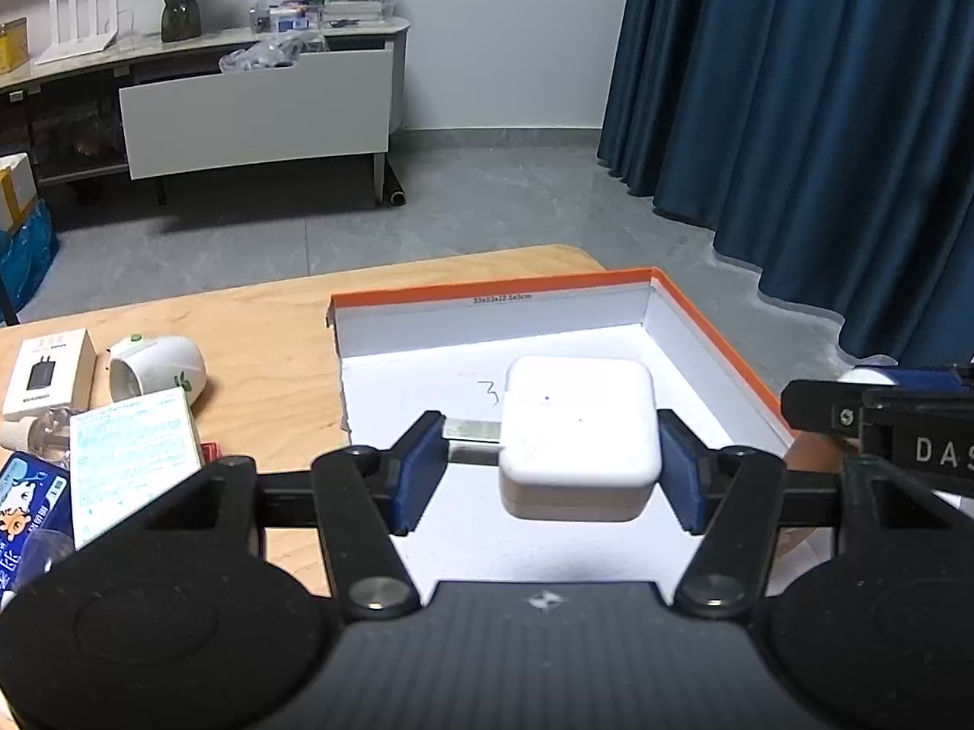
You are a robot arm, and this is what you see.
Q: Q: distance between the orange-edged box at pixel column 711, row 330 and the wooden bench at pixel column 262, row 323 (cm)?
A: 30.6 centimetres
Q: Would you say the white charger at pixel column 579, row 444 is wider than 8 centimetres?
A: No
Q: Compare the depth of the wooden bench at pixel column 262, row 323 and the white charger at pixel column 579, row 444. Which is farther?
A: The wooden bench
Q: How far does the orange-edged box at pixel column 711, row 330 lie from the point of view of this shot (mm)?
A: 344 millimetres
